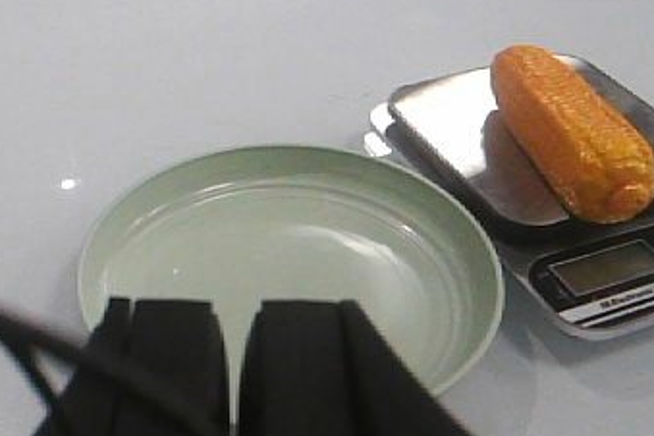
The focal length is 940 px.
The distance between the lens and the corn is forty-four centimetres.
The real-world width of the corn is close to five centimetres.
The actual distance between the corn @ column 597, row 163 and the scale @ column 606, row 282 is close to six centimetres.
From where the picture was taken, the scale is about forty-four centimetres away.
